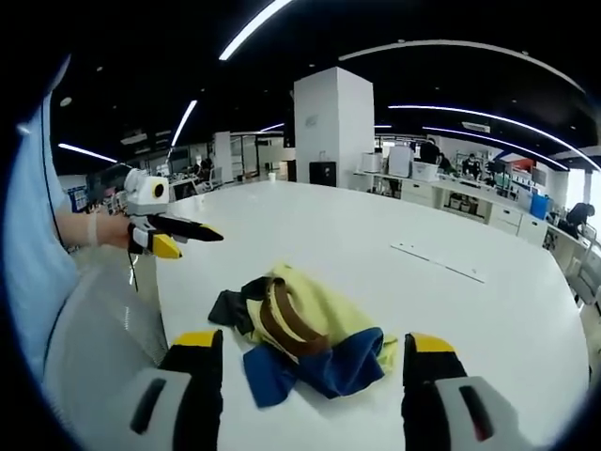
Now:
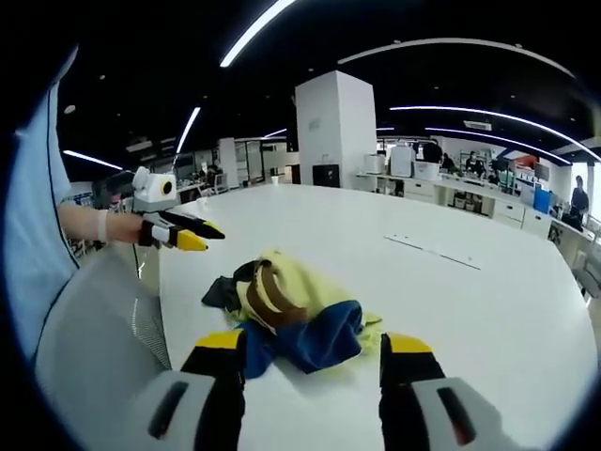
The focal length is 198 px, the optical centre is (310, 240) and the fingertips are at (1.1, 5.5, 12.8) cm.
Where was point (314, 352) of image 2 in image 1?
[339, 380]
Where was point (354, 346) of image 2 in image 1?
[378, 372]
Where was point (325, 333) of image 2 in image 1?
[349, 361]
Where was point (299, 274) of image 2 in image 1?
[315, 295]
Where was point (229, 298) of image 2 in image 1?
[239, 317]
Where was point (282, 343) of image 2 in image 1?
[304, 371]
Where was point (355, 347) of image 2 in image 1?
[379, 373]
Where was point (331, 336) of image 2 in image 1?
[355, 365]
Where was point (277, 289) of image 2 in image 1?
[294, 312]
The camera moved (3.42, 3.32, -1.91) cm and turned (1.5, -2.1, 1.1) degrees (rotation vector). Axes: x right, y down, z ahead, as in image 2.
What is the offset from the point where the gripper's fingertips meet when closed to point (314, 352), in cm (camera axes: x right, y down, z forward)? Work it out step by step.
Match in image 1: (339, 380)
Lens distortion: too large to triangulate
Depth by eye ≈ 18.4 cm
Right of the camera ≈ 0.5 cm
Down from the camera ≈ 11.7 cm
Offset = (right, down, depth) - fingertips = (0.5, 11.7, 18.4) - (1.1, 5.5, 12.8) = (-0.6, 6.2, 5.6) cm
Would closing now pinch that exact spot? no
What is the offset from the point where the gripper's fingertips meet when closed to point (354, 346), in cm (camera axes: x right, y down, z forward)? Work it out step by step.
Match in image 1: (378, 372)
Lens distortion: too large to triangulate
Depth by eye ≈ 17.9 cm
Right of the camera ≈ 4.5 cm
Down from the camera ≈ 10.8 cm
Offset = (right, down, depth) - fingertips = (4.5, 10.8, 17.9) - (1.1, 5.5, 12.8) = (3.4, 5.3, 5.1) cm
Would closing now pinch that exact spot? no
